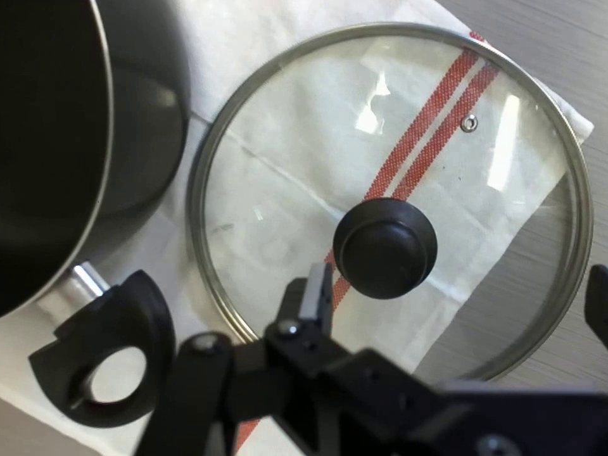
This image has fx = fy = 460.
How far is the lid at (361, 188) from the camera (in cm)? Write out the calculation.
Real size ≈ 25.2 cm
Endpoints: (199, 152), (590, 239)
Size in pixels = sqrt((590 - 199)^2 + (239 - 152)^2) = 401 px
Depth = focal length * real size / size in pixels = 460 * 25.2 / 401 = 28.9 cm
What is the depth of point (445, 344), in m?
0.320
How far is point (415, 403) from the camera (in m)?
0.086
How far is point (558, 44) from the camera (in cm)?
27.0
